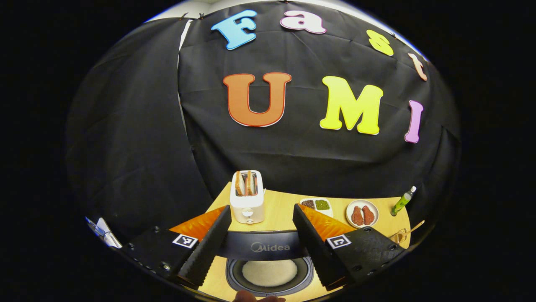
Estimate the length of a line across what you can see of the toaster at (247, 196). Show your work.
True size ≈ 11.0 cm
Edge pixels: (229, 197), (263, 196)
Size in pixels = √((263 − 229)² + (197 − 196)²) = 34 px
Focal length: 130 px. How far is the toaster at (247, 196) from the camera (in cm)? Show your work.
Depth = focal length × true size ÷ size in pixels = 130 × 11.0 ÷ 34 = 42.1 cm
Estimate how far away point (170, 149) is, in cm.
58.1
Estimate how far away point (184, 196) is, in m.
0.688
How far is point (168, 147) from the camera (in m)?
0.564
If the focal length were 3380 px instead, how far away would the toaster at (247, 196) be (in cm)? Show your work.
Depth = focal length × true size ÷ size in pixels = 3380 × 11.0 ÷ 34 = 1093.5 cm
